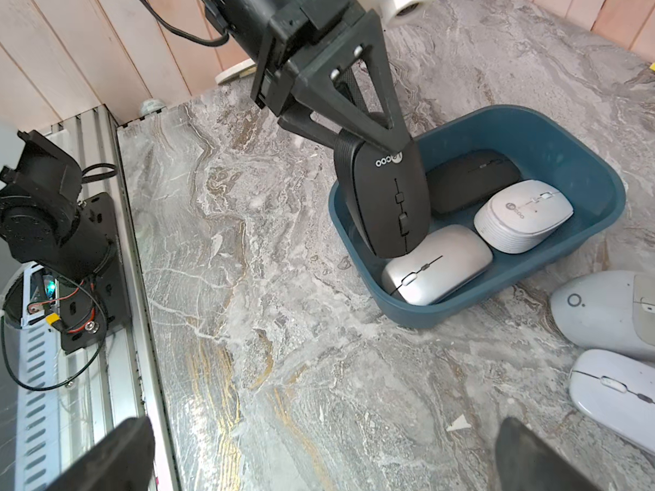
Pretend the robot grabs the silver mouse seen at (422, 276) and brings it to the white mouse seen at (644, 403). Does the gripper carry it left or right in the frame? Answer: right
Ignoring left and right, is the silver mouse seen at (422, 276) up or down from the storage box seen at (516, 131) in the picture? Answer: down
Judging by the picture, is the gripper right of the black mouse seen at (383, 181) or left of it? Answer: left
